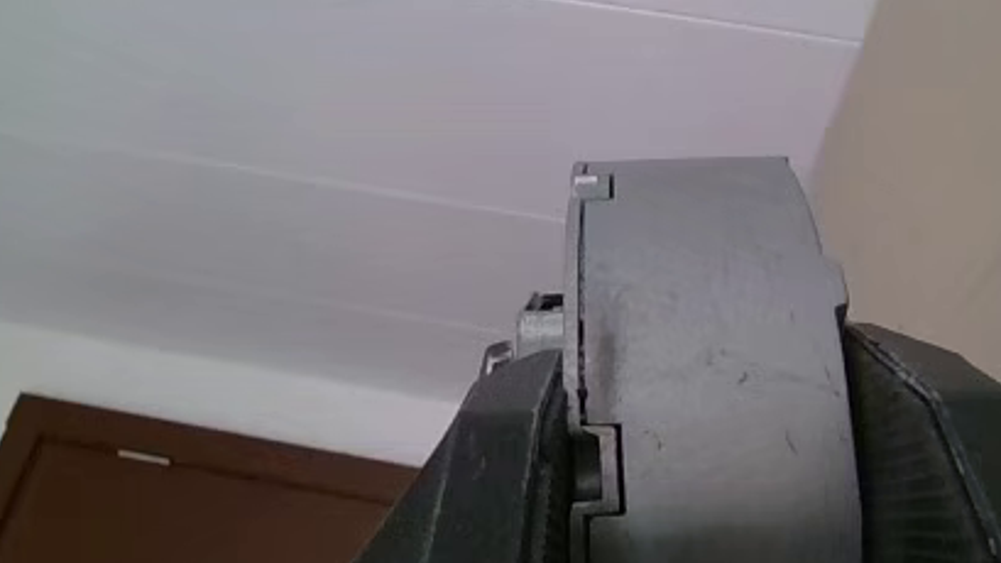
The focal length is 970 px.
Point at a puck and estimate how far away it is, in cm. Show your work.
Pixel: (715, 503)
Endpoints: (586, 522), (860, 511)
Size in pixels = √((860 − 586)² + (522 − 511)²) = 274 px
Physical size ≈ 2.4 cm
Depth = focal length × physical size ÷ size in pixels = 970 × 2.4 ÷ 274 = 8.5 cm
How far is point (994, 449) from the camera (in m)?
0.07
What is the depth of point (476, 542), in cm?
6.6
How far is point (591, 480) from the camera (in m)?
0.09
